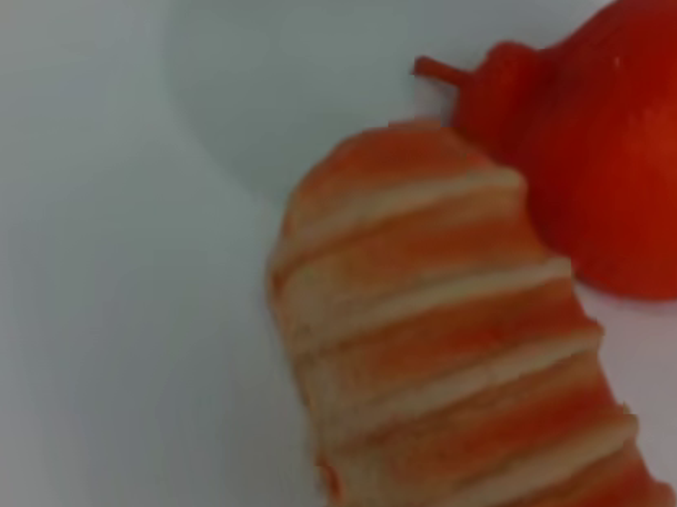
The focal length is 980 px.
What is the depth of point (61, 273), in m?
0.211
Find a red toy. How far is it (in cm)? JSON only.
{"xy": [651, 147], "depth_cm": 21.3}
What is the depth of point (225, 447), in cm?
19.5
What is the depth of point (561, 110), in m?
0.228
